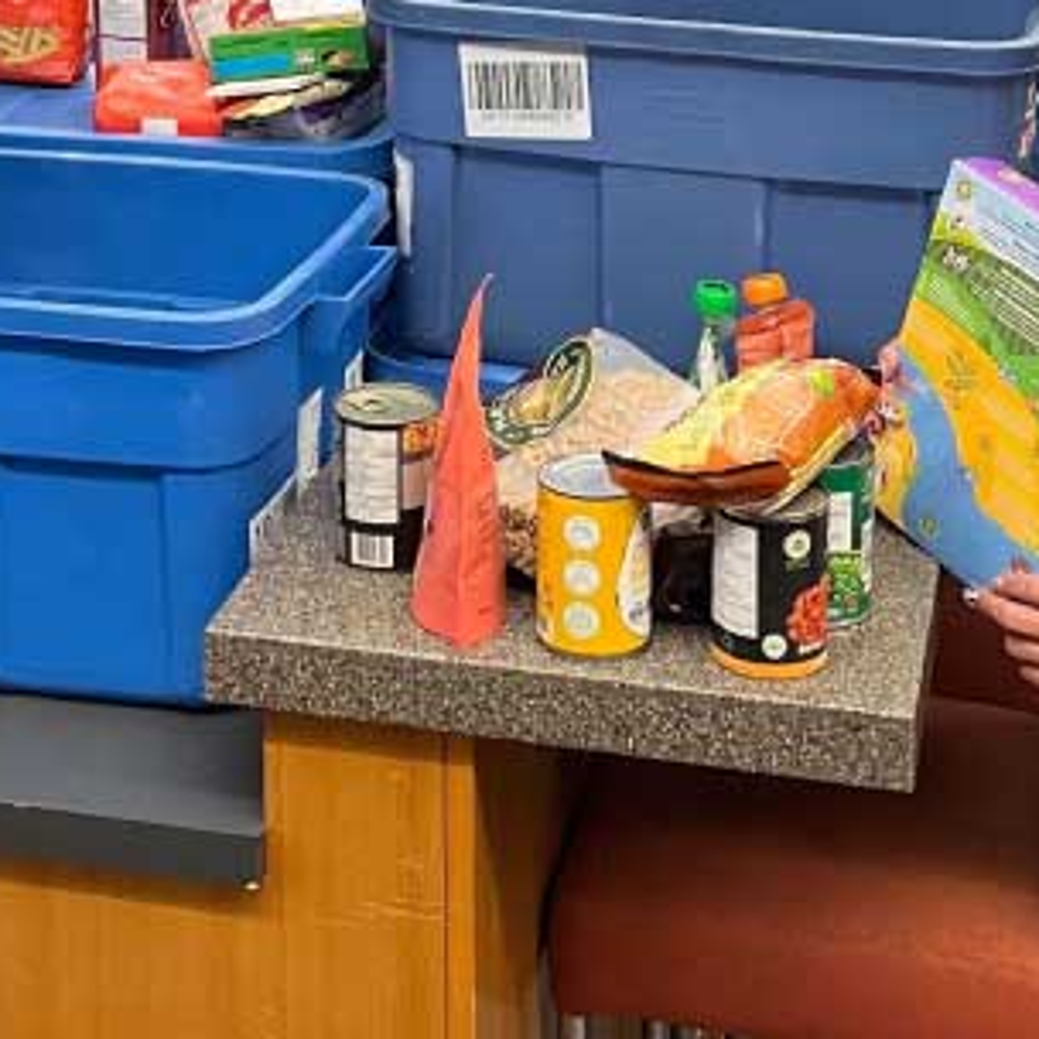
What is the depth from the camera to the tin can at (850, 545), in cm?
191.3
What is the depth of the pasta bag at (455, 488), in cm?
188.9
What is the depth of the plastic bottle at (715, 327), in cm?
215.4
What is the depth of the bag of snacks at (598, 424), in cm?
210.0
